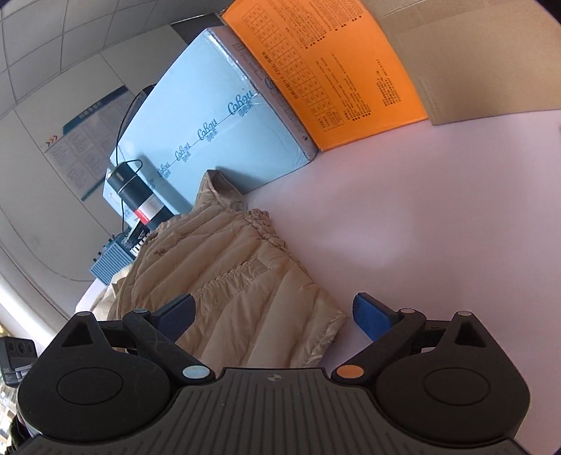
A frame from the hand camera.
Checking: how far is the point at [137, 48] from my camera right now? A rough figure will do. 243 cm
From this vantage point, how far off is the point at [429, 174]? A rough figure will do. 21 cm
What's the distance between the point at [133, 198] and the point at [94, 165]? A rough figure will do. 227 cm
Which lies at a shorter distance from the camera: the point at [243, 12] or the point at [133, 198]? the point at [243, 12]
